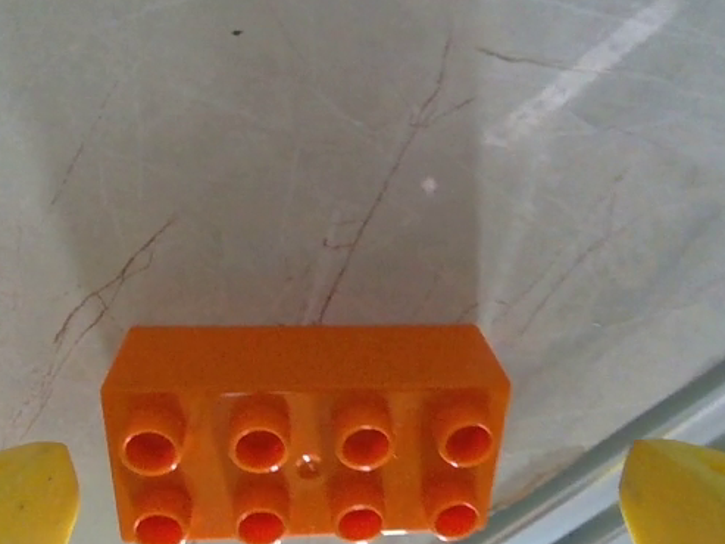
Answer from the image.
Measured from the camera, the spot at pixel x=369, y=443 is 9.2 centimetres away.
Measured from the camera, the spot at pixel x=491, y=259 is 10.5 centimetres away.
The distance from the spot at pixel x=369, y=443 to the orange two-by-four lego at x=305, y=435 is 1.0 centimetres.
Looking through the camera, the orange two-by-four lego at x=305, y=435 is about 9.2 centimetres away.
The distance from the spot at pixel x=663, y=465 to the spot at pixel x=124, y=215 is 9.1 centimetres.
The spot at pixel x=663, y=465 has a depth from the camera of 8.5 centimetres.
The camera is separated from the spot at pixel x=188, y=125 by 8.8 centimetres.
